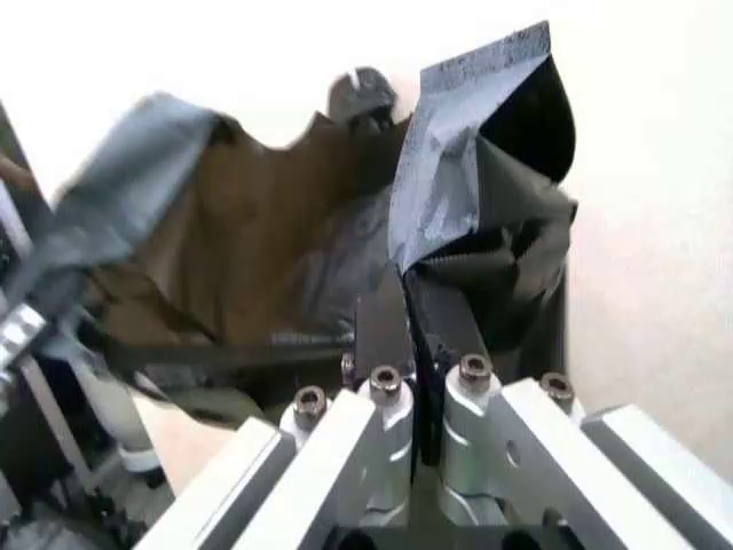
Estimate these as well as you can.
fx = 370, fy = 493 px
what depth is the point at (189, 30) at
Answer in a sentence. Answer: From the viewpoint of this photo, the point at (189, 30) is 495 mm away.
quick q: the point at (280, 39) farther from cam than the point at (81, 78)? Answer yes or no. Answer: No.
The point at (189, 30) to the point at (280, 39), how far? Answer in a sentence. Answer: The Euclidean distance from the point at (189, 30) to the point at (280, 39) measures 135 mm.
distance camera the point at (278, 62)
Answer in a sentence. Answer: The camera is separated from the point at (278, 62) by 473 mm.
